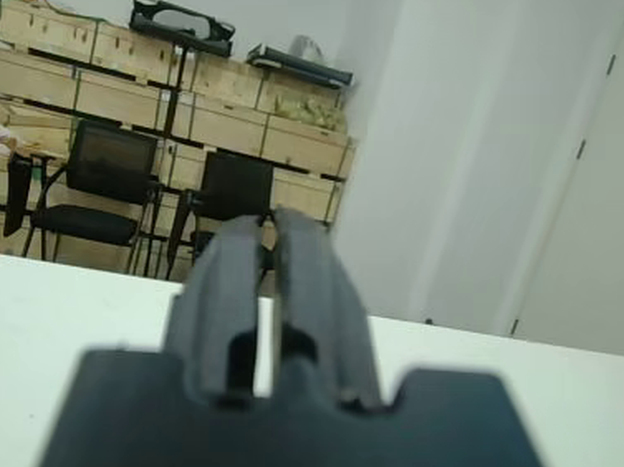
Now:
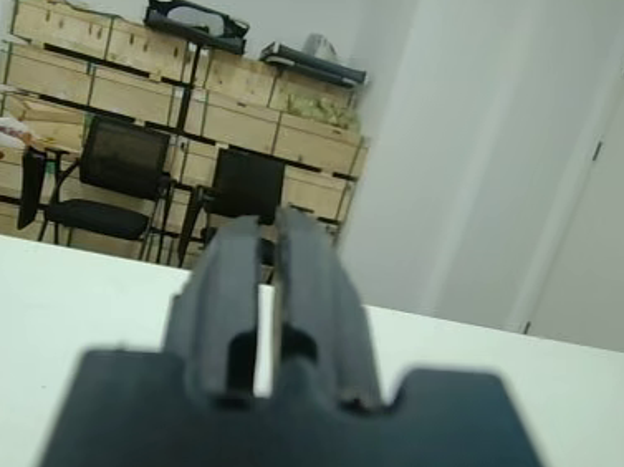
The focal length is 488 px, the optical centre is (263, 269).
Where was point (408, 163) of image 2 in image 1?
[395, 163]
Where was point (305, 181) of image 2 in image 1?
[293, 183]
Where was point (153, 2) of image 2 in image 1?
[138, 5]
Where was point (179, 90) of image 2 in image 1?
[166, 93]
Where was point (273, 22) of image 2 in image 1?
[258, 23]
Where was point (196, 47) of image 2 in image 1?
[182, 50]
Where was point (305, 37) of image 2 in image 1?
[291, 39]
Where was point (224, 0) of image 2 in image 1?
[209, 3]
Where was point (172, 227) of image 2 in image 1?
[161, 231]
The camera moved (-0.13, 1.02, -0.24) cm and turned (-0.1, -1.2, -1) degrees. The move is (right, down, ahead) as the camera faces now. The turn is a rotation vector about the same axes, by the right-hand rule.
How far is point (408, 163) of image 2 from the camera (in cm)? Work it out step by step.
Same point in image 1: (395, 163)
Lens distortion: small
With the camera's turn undone = (395, 163) rotated by (0.1, 1.2, 1) degrees = (408, 164)
Parallax in y = 164 - 163 = 1 px, too small to triangulate
Depth by eye ~ 268.0 cm
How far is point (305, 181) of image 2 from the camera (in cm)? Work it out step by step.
Same point in image 1: (293, 183)
Lens distortion: small
With the camera's turn undone = (293, 183) rotated by (0.1, 1.2, 1) degrees = (305, 183)
Parallax in y = 183 - 181 = 2 px, too small to triangulate
Depth by eye ~ 289.2 cm
